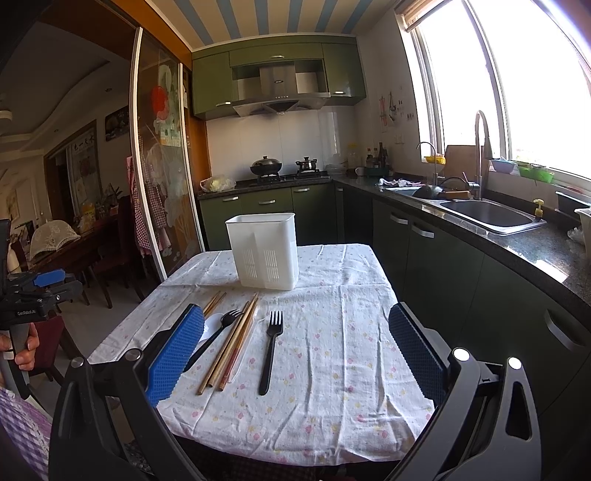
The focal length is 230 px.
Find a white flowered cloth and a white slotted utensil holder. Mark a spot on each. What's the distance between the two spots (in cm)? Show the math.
White flowered cloth: at (332, 351), depth ~ 31.3 cm
White slotted utensil holder: at (263, 251), depth ~ 46.8 cm
Difference in the image plane ~ 19.1 cm
Depth difference = 46.8 - 31.3 = 15.5 cm
Total distance = sqrt(difference in the image plane**2 + depth difference**2) = sqrt(19.1**2 + 15.5**2) = 24.6 cm
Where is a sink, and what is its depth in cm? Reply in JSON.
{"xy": [488, 214], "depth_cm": 74.1}
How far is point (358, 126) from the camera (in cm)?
231.3
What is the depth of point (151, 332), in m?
0.373
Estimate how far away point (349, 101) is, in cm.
210.7
